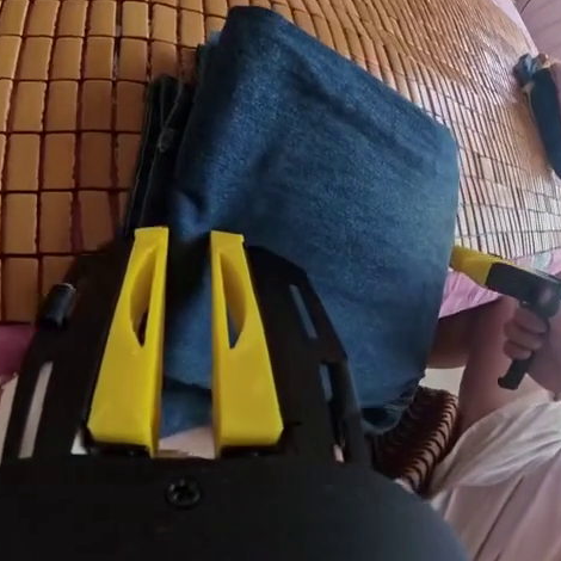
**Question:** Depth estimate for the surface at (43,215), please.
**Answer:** Estimated at 16.4 centimeters.

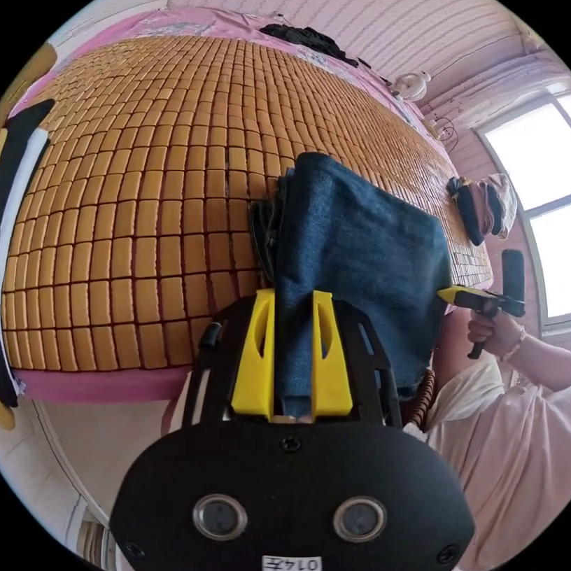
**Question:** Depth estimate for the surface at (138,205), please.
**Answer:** Estimated at 15.9 centimeters.

